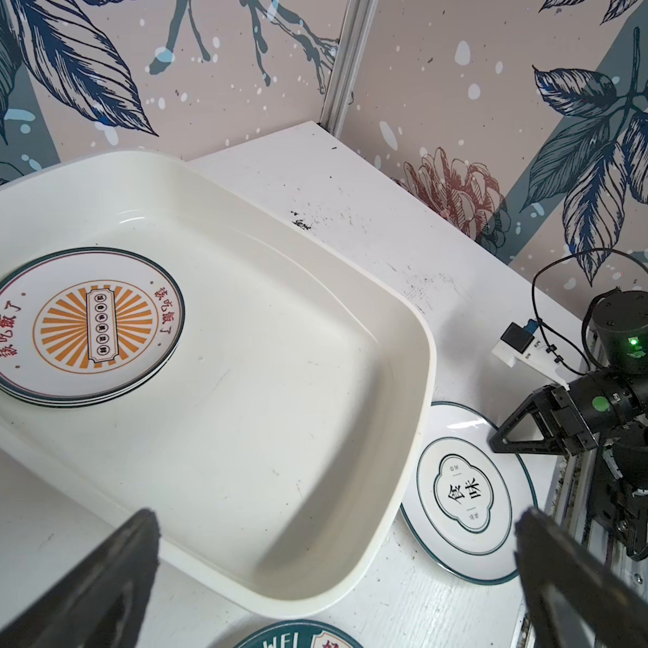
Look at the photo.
<question>For someone facing the lens head-on, which arm, left or right, could reach the sunburst plate at column 78, row 328 without crossing their body?</question>
<answer>right</answer>
<question>If I poke the sunburst plate at column 78, row 328 on its right side, will it slide toward the centre of the photo?</question>
<answer>no</answer>
